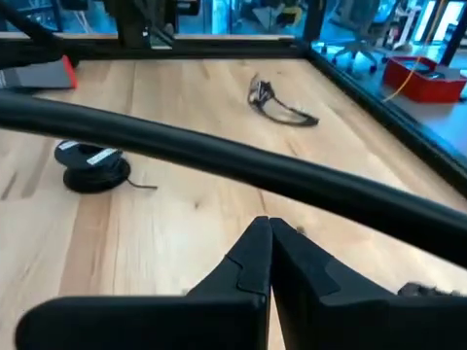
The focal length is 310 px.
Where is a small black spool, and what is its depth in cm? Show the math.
Location: (96, 173)
Endpoints: (60, 163), (128, 177)
Apparent span = √((128 - 60)² + (177 - 163)²) = 69 px
Actual span ≈ 6.3 cm
Distance from the camera = focal length · actual span / apparent span = 310 · 6.3 / 69 = 28.3 cm
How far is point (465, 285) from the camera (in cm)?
25.5
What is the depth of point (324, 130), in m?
0.443
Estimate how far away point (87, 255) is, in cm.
25.1
